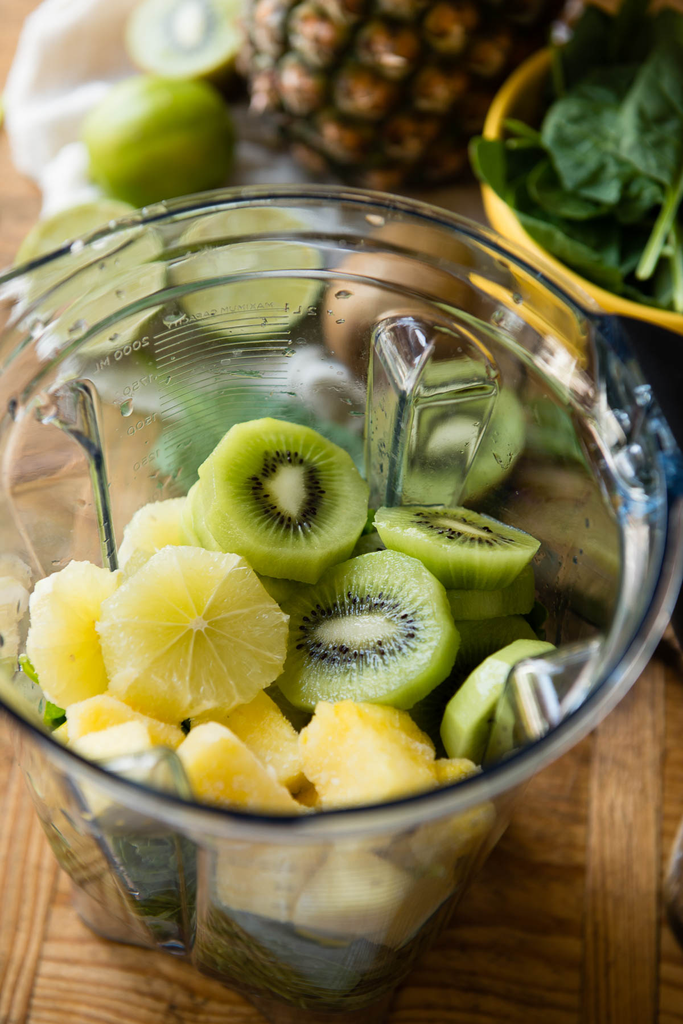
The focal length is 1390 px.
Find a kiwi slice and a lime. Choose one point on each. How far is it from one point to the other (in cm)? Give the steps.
Kiwi slice: at (370, 635), depth: about 36.5 cm
Lime: at (192, 635), depth: about 34.2 cm
Difference in the image plane: about 4.4 cm
Depth difference = 36.5 - 34.2 = 2.3 cm
Total distance = sqrt(difference in the image plane^2 + depth difference^2) = sqrt(4.4^2 + 2.3^2) = 5.0 cm
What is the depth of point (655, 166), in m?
0.491
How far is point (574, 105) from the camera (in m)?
0.508
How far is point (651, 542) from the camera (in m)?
0.315
